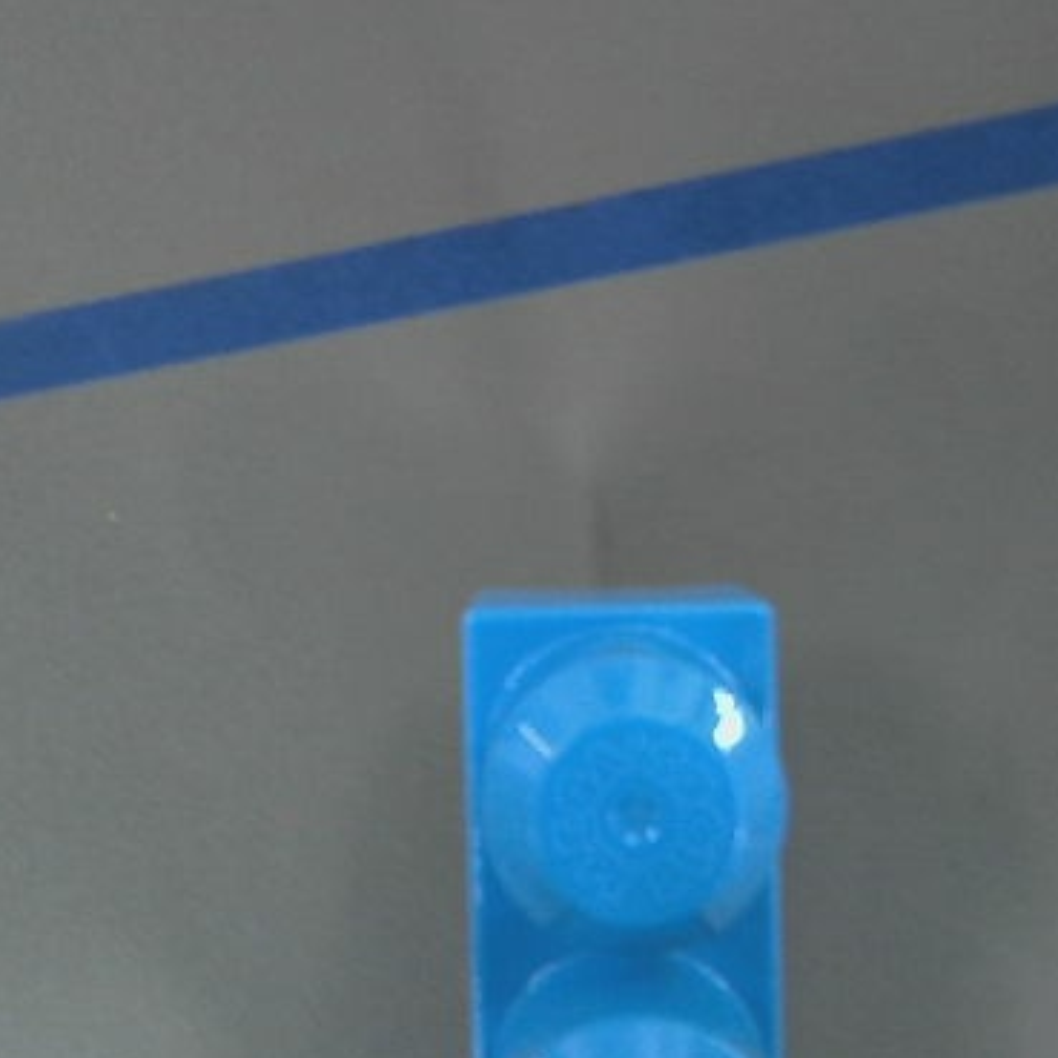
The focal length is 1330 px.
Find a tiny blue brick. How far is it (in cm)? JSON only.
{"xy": [626, 798], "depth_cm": 12.8}
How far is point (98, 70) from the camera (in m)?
0.172
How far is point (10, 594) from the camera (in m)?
0.177
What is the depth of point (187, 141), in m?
0.172
